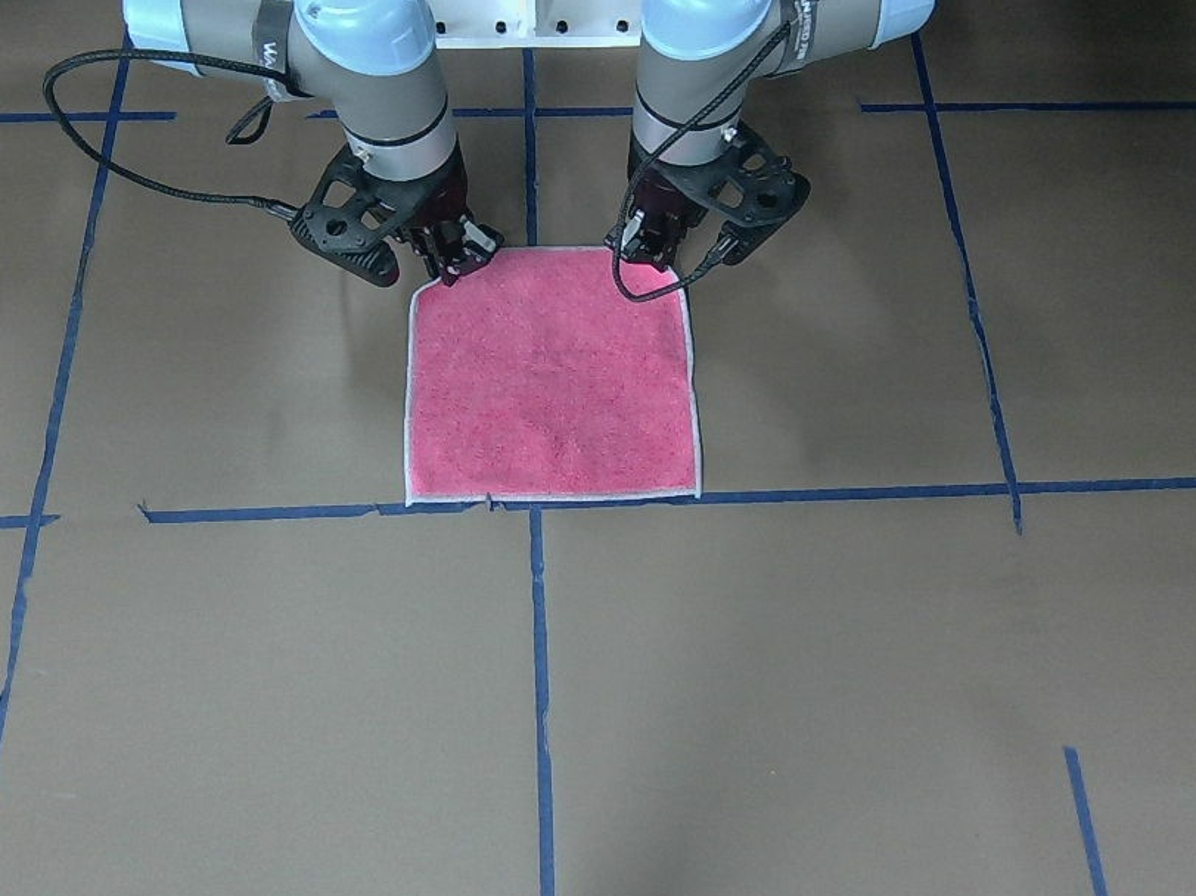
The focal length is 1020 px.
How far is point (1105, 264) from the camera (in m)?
0.955
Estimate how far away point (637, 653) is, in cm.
78.5
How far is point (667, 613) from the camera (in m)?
0.802
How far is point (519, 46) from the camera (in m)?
1.023
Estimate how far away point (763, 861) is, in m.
0.730
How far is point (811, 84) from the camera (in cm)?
101.9
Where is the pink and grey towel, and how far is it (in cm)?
(531, 375), 88.4 cm
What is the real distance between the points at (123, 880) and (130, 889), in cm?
0.8
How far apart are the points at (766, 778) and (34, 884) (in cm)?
51.7
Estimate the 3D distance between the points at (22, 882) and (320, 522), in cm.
31.2
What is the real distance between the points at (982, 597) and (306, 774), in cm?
53.6
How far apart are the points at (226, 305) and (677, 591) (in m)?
0.459
